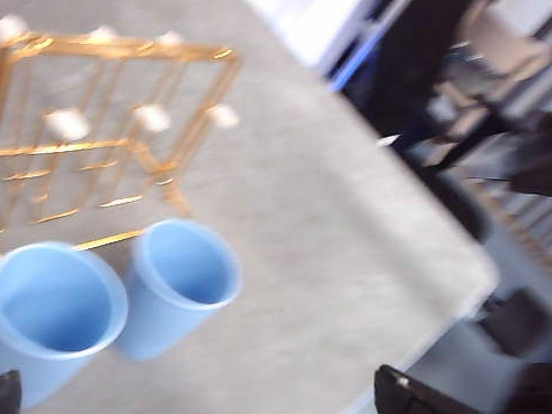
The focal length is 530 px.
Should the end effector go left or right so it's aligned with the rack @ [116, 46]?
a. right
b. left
b
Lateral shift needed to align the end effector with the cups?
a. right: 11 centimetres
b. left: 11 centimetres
b
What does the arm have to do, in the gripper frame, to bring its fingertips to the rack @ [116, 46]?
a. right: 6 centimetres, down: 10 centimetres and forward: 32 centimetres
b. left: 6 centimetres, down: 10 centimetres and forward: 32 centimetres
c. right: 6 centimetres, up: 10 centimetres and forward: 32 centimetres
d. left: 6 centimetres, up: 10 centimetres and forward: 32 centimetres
d
